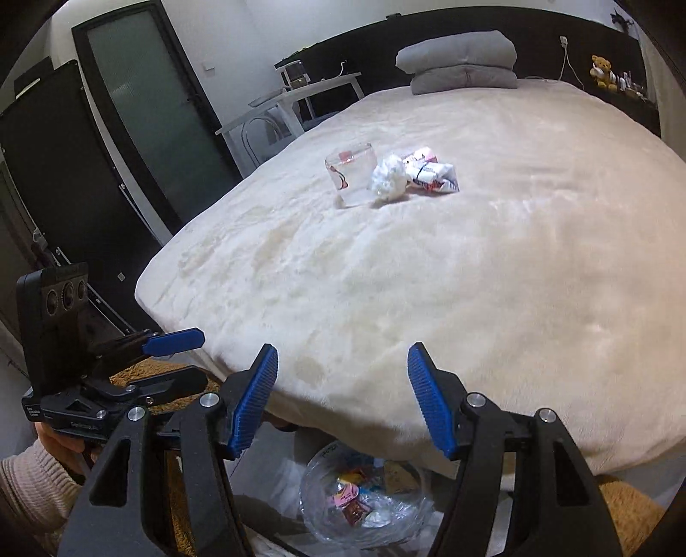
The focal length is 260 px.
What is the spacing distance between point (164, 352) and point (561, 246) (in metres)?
0.366

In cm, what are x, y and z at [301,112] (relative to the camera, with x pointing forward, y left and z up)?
(193.5, 33.3, 150.8)

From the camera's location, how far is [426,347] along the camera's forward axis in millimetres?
189

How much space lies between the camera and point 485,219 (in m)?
0.229

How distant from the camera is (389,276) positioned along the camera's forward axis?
239mm

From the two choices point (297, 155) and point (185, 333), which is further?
point (297, 155)

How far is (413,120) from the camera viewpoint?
24.26 inches

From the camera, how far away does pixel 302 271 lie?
0.293 meters

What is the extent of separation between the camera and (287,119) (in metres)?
1.088

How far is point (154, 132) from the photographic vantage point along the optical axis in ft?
3.445

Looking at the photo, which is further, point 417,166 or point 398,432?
point 417,166

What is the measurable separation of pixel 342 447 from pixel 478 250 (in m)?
0.464

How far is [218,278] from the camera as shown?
360 mm

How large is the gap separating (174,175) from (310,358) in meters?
1.556

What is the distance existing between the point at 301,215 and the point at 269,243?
0.230ft

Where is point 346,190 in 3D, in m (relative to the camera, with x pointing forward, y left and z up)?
(0.344, -0.009, 0.128)

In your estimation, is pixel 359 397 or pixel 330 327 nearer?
pixel 359 397
